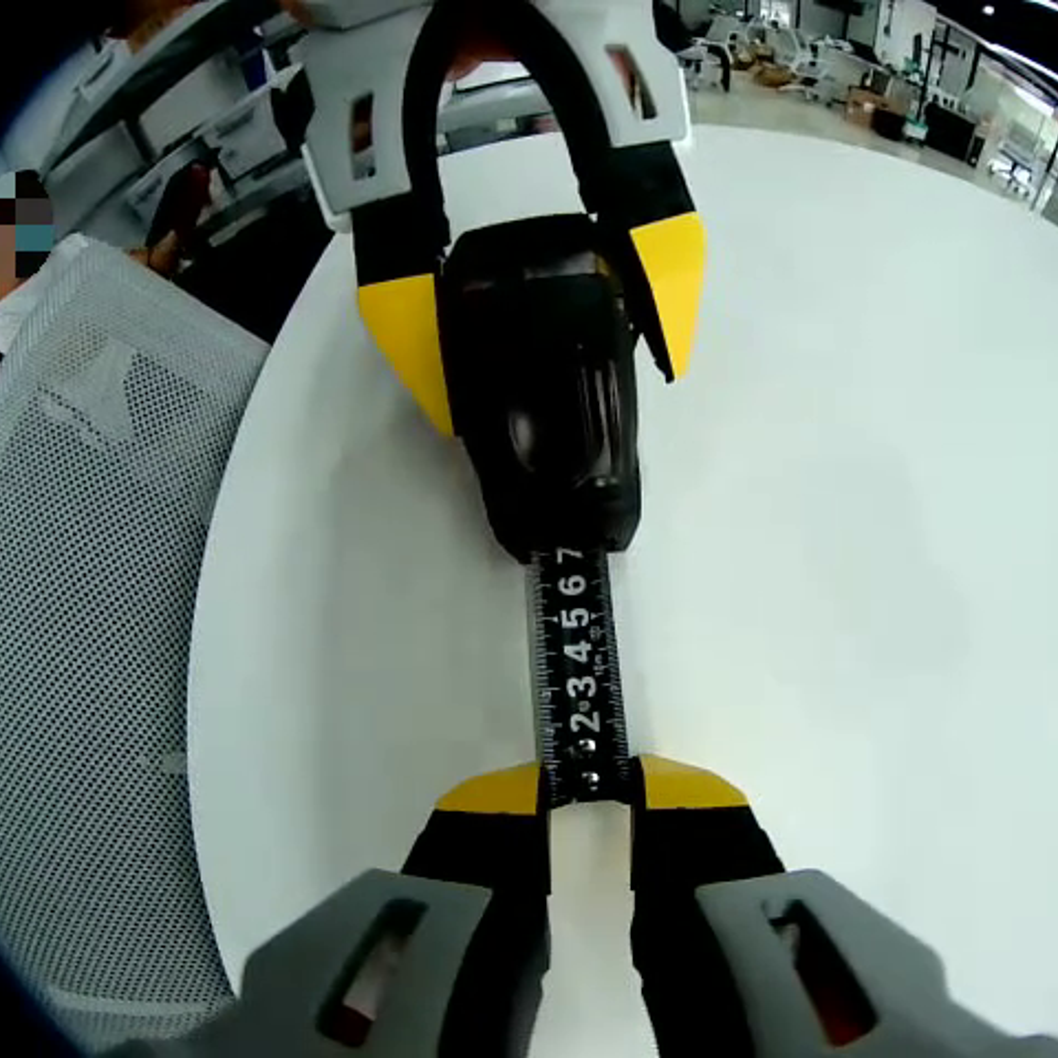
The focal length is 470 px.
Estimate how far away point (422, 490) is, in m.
0.166
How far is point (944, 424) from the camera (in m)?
0.161
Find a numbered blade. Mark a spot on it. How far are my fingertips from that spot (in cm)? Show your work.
Where the fingertips would meet: at (608, 759), depth ~ 12.5 cm
Numbered blade: at (571, 596), depth ~ 13.1 cm
Ahead = object depth - fingertip depth = 13.1 - 12.5 = 0.6 cm
Right of the fingertips ~ -1.0 cm
Down from the fingertips ~ -4.8 cm
Straight-line distance = sqrt(ahead**2 + right**2 + down**2) = sqrt(0.6**2 + (-1.0)**2 + (-4.8)**2) = 4.9 cm
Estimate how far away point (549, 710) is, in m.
0.119
